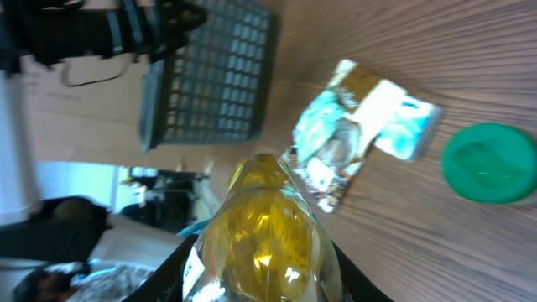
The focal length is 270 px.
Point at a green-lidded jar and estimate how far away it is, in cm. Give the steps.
Location: (489, 156)
Edges: (489, 123), (489, 203)
Span in pixels = 203 − 123 = 80 px
True span ≈ 6.3 cm
Distance = focal length × true span ÷ span in pixels = 270 × 6.3 ÷ 80 = 21.3 cm
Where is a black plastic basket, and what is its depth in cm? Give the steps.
Location: (205, 85)
Edges: (148, 71), (269, 81)
Span in pixels = √((269 − 148)² + (81 − 71)²) = 121 px
True span ≈ 28.8 cm
Distance = focal length × true span ÷ span in pixels = 270 × 28.8 ÷ 121 = 64.3 cm
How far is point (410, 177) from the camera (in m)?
0.353
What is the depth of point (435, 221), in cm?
32.1
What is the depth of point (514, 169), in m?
0.200
